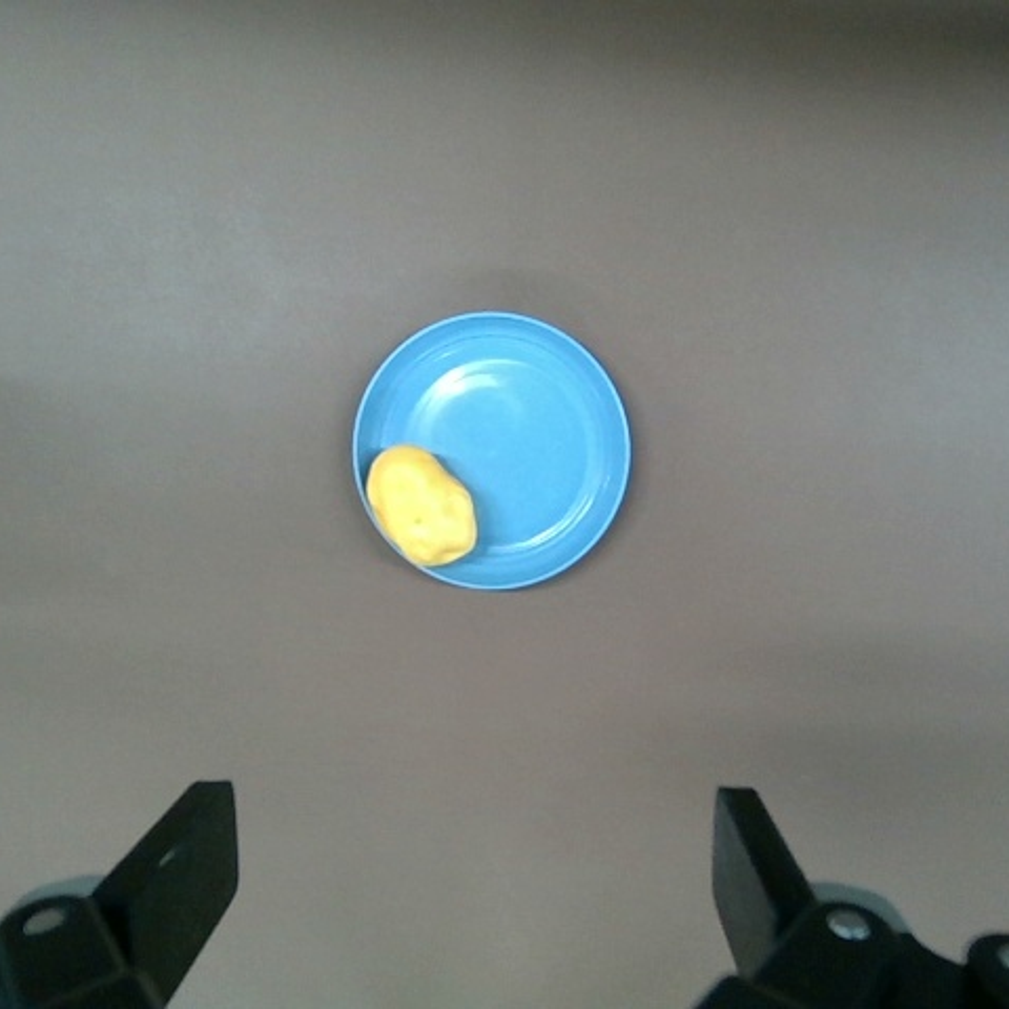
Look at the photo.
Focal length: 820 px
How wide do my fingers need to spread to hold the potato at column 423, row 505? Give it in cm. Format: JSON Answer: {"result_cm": 6.3}
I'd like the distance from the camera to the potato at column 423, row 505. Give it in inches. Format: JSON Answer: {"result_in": 22.0}
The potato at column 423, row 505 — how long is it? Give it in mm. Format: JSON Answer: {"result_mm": 92}
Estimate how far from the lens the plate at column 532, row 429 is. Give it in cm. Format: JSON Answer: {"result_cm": 59.9}
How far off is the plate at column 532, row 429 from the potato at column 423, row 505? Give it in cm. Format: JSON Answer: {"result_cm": 10.2}
